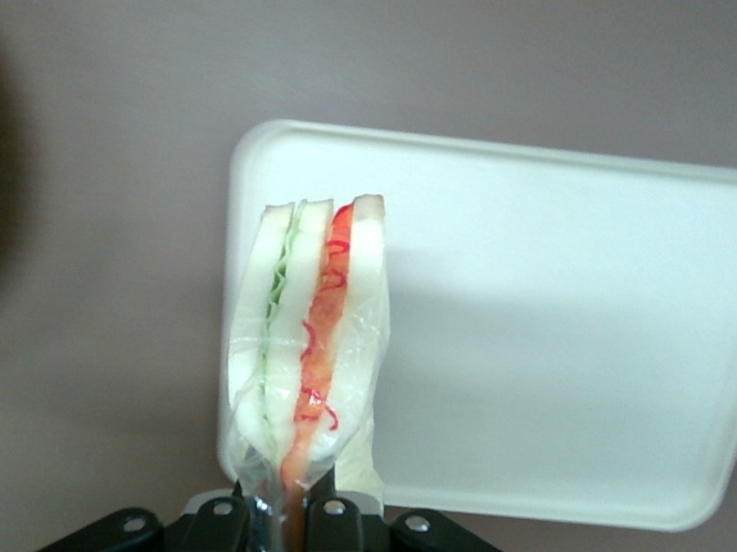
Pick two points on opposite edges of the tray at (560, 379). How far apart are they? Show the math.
Actual span ≈ 27.1 cm
Opposite edges: (464, 511), (500, 145)
Span in pixels = √((500 − 464)² + (511 − 145)²) = 368 px
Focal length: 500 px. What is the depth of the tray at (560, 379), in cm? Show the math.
Distance = focal length × actual span ÷ span in pixels = 500 × 27.1 ÷ 368 = 36.8 cm
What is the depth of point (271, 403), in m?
0.14
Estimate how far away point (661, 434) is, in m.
0.37
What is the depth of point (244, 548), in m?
0.11
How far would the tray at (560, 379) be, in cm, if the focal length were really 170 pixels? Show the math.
Distance = focal length × actual span ÷ span in pixels = 170 × 27.1 ÷ 368 = 12.5 cm
